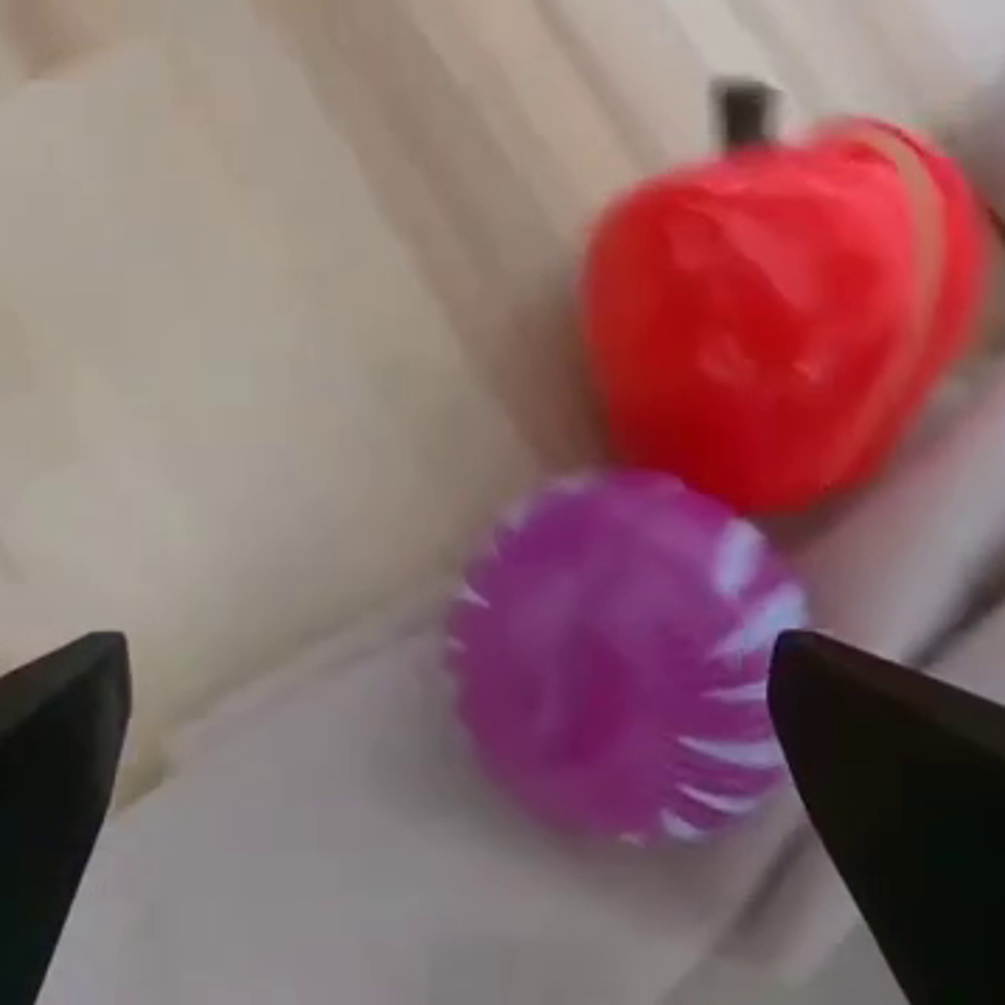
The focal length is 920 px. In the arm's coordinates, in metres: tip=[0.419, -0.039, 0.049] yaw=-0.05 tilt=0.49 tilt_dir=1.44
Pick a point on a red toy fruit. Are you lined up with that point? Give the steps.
Red toy fruit: at (779, 273)
Going straight down, the gripper lands at: (436, 658)
Gap right in the picture ≈ 0.047 m
Gap up in the picture ≈ 0.054 m
Picture right, in the arm's axes = (cos(yaw), sin(yaw)) = (cos(-0.05), sin(-0.05)) = (0.999, -0.050)
Picture up, in the arm's axes = (-sin(yaw), cos(yaw)) = (0.050, 0.999)
Move = gap right × picture right + gap up × picture up = 0.047 × (0.999, -0.050) + 0.054 × (0.050, 0.999) = (0.050, 0.052) m
Target = tip + move = (0.419, -0.039) + (0.050, 0.052) = (0.469, 0.013) m
Length of the move = √(0.050² + 0.052²) = 0.072 m
Lined up (within 0.02 m)? 0.072 ≥ 0.02, so no
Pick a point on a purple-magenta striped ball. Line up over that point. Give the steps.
Purple-magenta striped ball: at (627, 652)
Going straight down, the gripper lands at: (436, 658)
Gap right in the picture ≈ 0.024 m
Gap up in the picture ≈ 0.001 m
Picture right, in the arm's axes = (cos(yaw), sin(yaw)) = (cos(-0.05), sin(-0.05)) = (0.999, -0.050)
Picture up, in the arm's axes = (-sin(yaw), cos(yaw)) = (0.050, 0.999)
Move = gap right × picture right + gap up × picture up = 0.024 × (0.999, -0.050) + 0.001 × (0.050, 0.999) = (0.024, 0.000) m
Target = tip + move = (0.419, -0.039) + (0.024, 0.000) = (0.443, -0.039) m
Length of the move = √(0.024² + 0.000²) = 0.024 m
Lined up already (within 0.02 m)? 0.024 ≥ 0.02, so no
